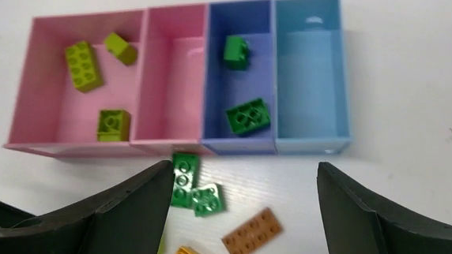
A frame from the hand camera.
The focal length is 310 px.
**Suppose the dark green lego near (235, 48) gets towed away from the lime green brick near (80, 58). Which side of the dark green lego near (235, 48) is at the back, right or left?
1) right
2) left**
2)

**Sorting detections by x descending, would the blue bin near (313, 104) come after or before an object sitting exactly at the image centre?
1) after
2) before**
2)

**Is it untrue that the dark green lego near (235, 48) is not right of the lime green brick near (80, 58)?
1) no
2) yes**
2)

